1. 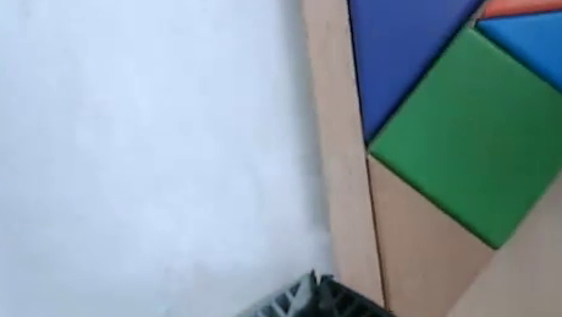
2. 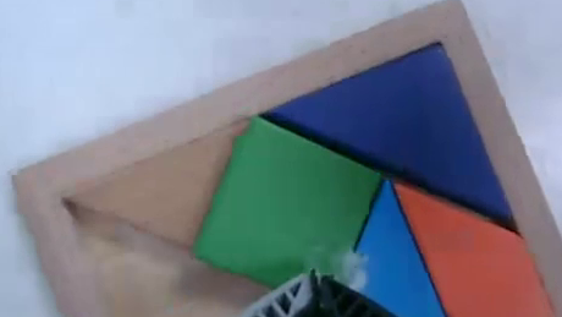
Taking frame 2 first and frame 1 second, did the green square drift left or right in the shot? right
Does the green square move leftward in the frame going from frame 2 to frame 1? no
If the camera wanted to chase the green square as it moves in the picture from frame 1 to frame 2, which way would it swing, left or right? left
